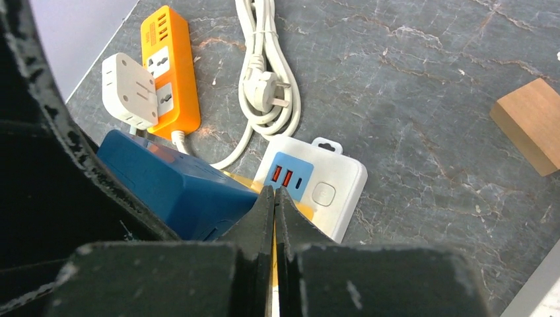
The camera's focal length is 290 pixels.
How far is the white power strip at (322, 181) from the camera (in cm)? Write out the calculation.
True span ~ 8.2 cm
Edge pixels: (270, 142), (355, 206)
Span in pixels = sqrt((355 - 270)**2 + (206 - 142)**2) = 106 px
Distance from the camera = focal length * true span / span in pixels = 290 * 8.2 / 106 = 22.4 cm
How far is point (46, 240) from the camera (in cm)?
6.5
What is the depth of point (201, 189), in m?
0.109
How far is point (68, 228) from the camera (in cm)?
6.8
